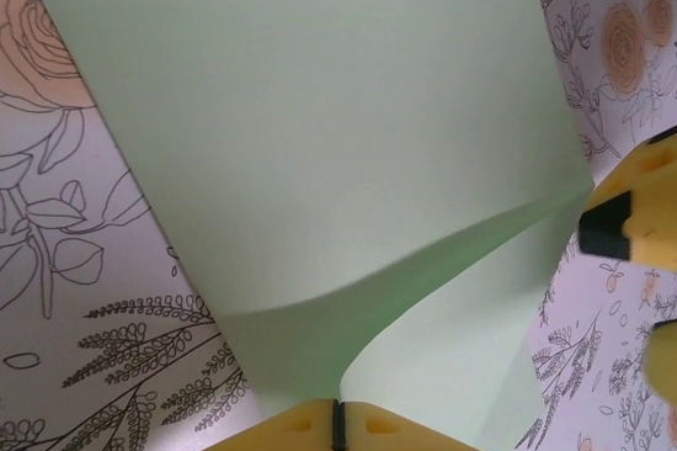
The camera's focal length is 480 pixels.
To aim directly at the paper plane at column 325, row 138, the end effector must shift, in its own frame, up.
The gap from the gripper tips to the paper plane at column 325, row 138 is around 2.7 inches.
